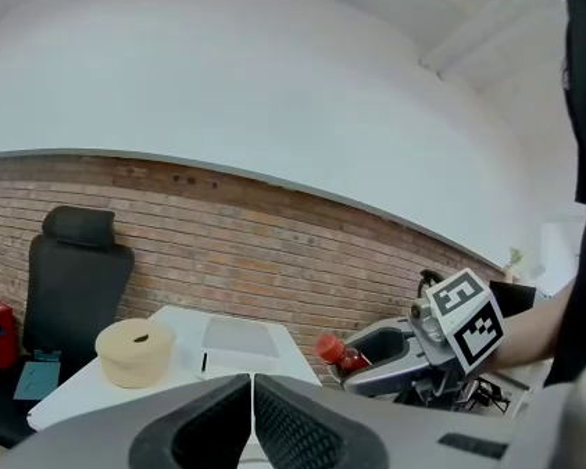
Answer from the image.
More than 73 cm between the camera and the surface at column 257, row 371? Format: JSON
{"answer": false}
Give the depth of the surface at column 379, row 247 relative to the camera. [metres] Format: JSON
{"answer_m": 1.237}
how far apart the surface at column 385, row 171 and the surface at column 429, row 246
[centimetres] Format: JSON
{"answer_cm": 66.0}
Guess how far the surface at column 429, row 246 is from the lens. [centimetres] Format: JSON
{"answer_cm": 138.9}
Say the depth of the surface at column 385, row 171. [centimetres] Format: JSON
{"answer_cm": 112.3}
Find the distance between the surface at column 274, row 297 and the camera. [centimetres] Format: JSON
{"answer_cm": 101.1}
